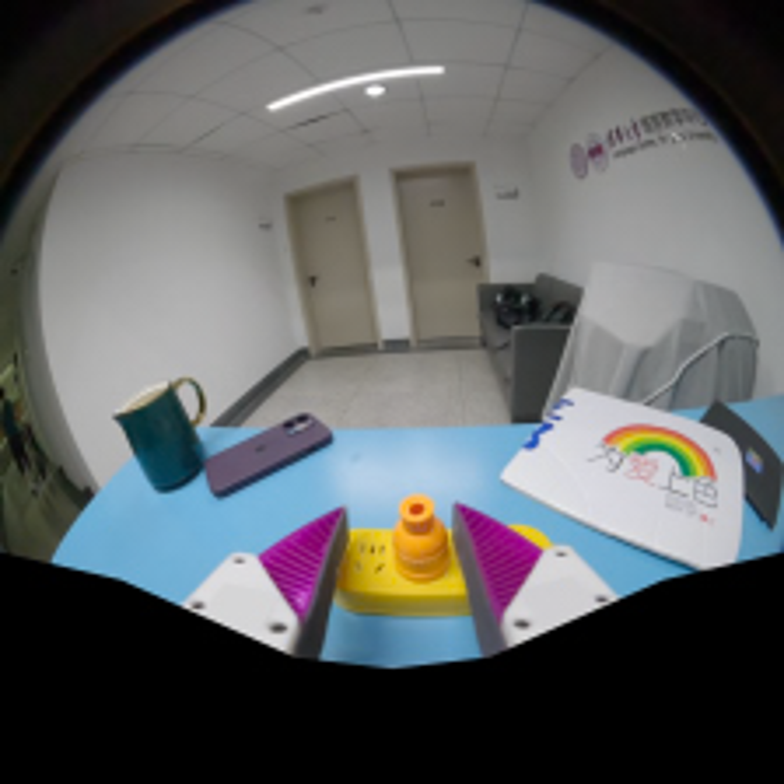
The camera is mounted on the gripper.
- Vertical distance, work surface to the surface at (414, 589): 34 mm
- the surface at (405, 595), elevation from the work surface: 32 mm
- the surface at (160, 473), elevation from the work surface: 31 mm
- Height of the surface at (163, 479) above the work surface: 22 mm
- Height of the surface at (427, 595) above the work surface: 32 mm
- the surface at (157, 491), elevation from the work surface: 0 mm
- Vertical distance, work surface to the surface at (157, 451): 57 mm
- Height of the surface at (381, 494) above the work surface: 0 mm
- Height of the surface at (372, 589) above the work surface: 35 mm
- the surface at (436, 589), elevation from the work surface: 34 mm
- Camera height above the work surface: 202 mm
